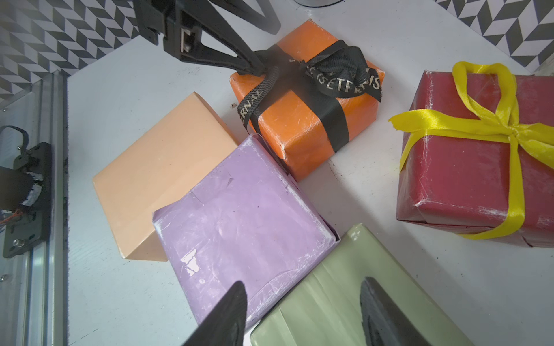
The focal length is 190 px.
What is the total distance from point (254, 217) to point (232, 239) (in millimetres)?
28

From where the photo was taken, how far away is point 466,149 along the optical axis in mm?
171

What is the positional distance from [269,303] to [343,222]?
0.125 meters

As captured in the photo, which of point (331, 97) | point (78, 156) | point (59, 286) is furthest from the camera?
point (78, 156)

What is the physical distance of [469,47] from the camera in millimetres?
309

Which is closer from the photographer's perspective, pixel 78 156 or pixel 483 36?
pixel 483 36

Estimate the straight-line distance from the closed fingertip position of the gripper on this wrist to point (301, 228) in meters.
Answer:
0.081

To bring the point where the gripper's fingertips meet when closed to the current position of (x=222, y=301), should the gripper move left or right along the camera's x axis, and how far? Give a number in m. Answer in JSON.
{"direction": "left", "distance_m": 0.026}

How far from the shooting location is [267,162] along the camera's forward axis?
0.666 ft

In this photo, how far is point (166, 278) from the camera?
260 mm

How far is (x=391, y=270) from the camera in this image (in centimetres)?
16.2

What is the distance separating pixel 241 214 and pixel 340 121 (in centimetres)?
15.1

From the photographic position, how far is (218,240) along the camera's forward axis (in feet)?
0.600

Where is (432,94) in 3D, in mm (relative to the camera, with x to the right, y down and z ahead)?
(147, -78, 194)

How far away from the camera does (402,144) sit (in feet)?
0.865

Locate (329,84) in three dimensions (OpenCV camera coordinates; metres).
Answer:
(0.048, -0.095, 0.212)

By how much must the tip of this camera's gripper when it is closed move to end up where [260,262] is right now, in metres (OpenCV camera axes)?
(-0.022, 0.019, 0.075)

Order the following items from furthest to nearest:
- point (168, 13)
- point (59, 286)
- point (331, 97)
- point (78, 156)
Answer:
point (78, 156) > point (59, 286) > point (331, 97) > point (168, 13)

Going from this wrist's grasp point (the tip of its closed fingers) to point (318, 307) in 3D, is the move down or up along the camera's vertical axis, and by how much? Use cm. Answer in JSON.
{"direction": "down", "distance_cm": 5.1}

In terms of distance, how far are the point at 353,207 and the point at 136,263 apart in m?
0.308

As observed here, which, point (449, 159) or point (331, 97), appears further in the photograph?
point (331, 97)

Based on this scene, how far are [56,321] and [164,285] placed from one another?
15.9 centimetres

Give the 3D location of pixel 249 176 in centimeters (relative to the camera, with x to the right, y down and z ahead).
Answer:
(-3.7, -0.1, 20.0)

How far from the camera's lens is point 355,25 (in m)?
0.363

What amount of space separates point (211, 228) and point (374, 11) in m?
0.456

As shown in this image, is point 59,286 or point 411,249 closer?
point 411,249

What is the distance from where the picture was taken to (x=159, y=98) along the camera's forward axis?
0.381m
